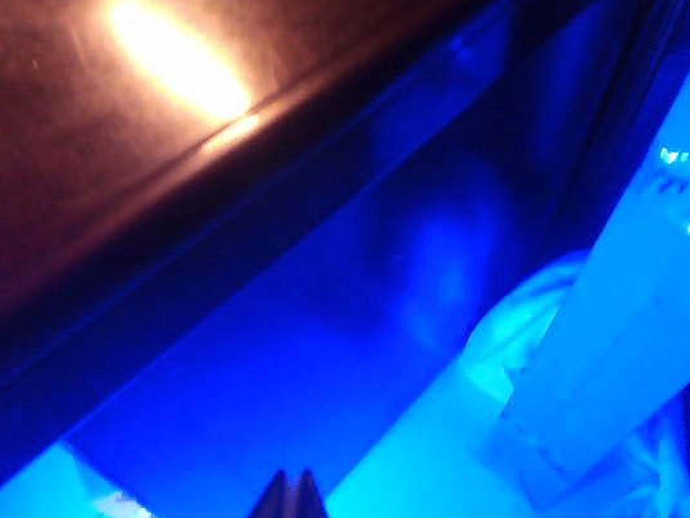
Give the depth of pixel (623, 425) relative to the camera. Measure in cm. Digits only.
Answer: 55.2
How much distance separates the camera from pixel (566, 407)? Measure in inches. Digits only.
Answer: 24.1
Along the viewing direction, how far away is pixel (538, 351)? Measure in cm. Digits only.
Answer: 59.5
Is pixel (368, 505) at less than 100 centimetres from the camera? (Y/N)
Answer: Y.
